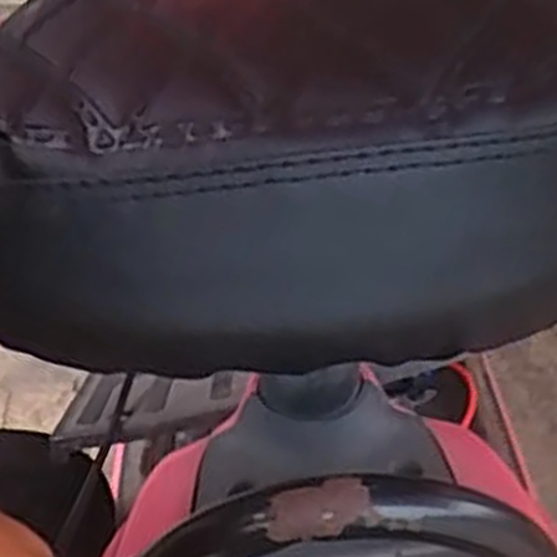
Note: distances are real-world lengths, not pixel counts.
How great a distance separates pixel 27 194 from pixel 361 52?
0.268 feet

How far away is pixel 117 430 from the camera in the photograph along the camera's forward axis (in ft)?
1.585

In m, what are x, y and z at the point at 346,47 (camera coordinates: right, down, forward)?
(0.016, -0.054, 0.222)

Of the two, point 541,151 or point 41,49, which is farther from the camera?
point 41,49

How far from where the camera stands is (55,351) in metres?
0.239

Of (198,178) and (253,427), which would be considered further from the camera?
(253,427)

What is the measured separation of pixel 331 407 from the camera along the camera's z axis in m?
0.396

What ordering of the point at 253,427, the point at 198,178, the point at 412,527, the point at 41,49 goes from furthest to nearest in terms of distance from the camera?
the point at 253,427, the point at 412,527, the point at 41,49, the point at 198,178

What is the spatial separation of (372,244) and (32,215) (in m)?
0.074

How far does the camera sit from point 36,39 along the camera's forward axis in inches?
9.78

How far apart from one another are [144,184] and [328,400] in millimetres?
212

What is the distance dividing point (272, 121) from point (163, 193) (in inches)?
1.09

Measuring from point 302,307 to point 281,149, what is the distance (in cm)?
3.4

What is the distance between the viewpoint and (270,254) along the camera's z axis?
0.659 feet

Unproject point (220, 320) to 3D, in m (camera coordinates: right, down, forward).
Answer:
(-0.012, 0.009, 0.205)

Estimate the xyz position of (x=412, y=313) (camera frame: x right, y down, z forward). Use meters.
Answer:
(0.029, 0.008, 0.209)

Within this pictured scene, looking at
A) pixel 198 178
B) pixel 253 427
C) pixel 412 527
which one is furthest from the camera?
pixel 253 427

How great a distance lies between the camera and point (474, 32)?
0.225 metres

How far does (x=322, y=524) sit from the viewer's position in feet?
0.888

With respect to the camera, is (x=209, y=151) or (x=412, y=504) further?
(x=412, y=504)

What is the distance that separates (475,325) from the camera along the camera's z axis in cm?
21.8

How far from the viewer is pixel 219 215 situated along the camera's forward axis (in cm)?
19.9
